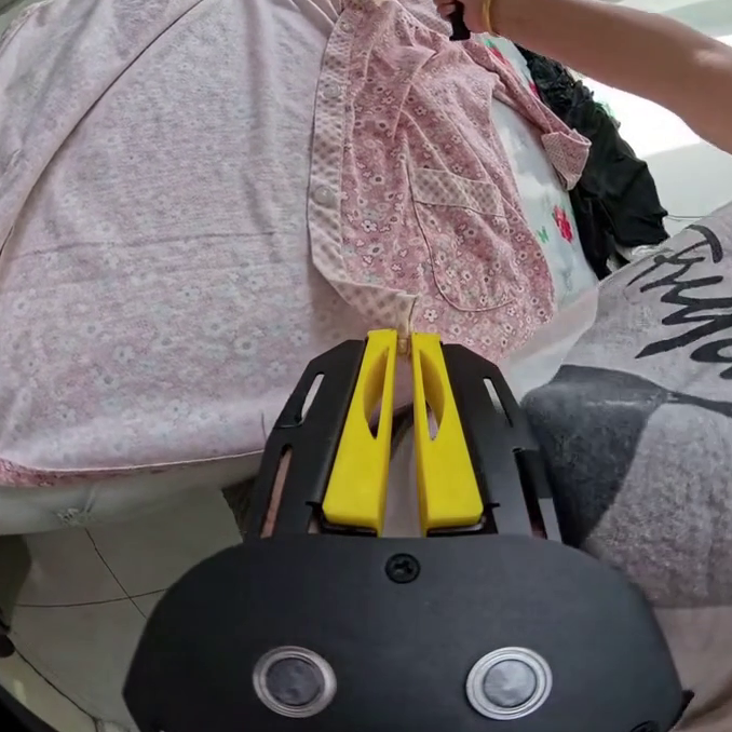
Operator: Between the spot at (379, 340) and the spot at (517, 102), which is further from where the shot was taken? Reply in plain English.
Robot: In terms of distance to the camera, between the spot at (517, 102) and the spot at (379, 340) the larger belongs to the spot at (517, 102).
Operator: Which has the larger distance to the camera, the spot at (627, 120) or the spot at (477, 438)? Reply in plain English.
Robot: For the spot at (627, 120) versus the spot at (477, 438), the deeper object is the spot at (627, 120).
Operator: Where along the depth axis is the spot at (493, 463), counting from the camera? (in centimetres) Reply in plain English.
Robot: The distance between the camera and the spot at (493, 463) comes out to 7.0 cm.
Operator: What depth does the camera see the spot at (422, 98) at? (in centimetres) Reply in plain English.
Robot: The z-distance from the camera to the spot at (422, 98) is 26.5 cm.
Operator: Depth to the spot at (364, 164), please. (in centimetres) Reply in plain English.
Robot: Seen from the camera, the spot at (364, 164) lies at a depth of 23.7 cm.
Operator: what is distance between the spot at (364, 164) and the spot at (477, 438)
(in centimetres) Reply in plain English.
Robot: The spot at (477, 438) lies at a distance from the spot at (364, 164) of about 25.9 cm.
